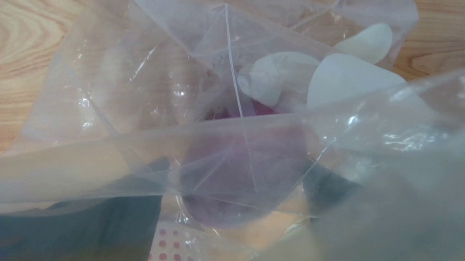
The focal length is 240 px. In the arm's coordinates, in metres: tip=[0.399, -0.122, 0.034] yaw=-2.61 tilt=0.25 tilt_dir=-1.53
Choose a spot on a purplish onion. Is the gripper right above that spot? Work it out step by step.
Purplish onion: at (245, 174)
Going straight down, the gripper lands at: (234, 162)
Error right in the picture ~ 0.003 m
Error up in the picture ~ 0.013 m, after correcting for the viewing angle (in raw pixels, the point is below the landing spot)
Picture right, in the arm's axes = (cos(yaw), sin(yaw)) = (cos(-2.61), sin(-2.61)) = (-0.862, -0.507)
Picture up, in the arm's axes = (-sin(yaw), cos(yaw)) = (0.507, -0.862)
Move = error right * picture right + error up * picture up = 0.003 * (-0.862, -0.507) + 0.013 * (0.507, -0.862) = (0.004, -0.013) m
Goal = tip + move = (0.399, -0.122) + (0.004, -0.013) = (0.403, -0.135) m
Length of the move = sqrt(0.004**2 + (-0.013)**2) = 0.014 m
Lined up (within 0.02 m)? 0.014 < 0.02, so yes
